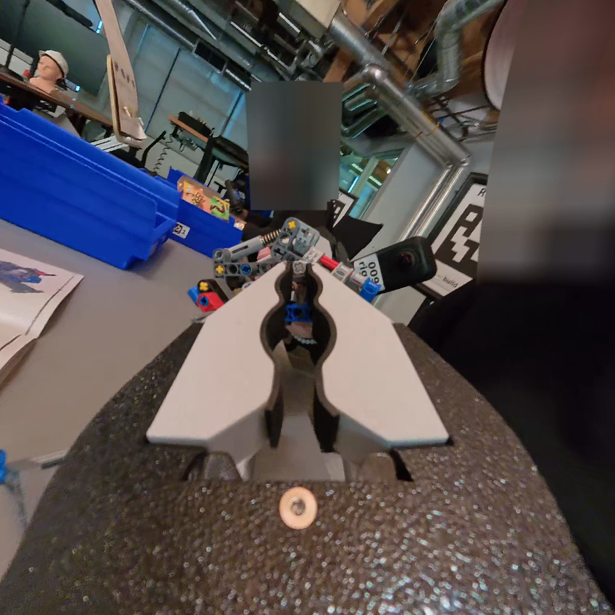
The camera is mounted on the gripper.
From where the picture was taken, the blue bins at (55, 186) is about 12.9 inches away.
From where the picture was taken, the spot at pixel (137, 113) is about 43.8 inches away.
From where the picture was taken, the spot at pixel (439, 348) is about 14.3 inches away.
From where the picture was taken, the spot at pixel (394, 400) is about 2.9 inches away.
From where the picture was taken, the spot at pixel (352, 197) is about 72.8 inches away.
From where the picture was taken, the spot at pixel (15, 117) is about 17.5 inches away.
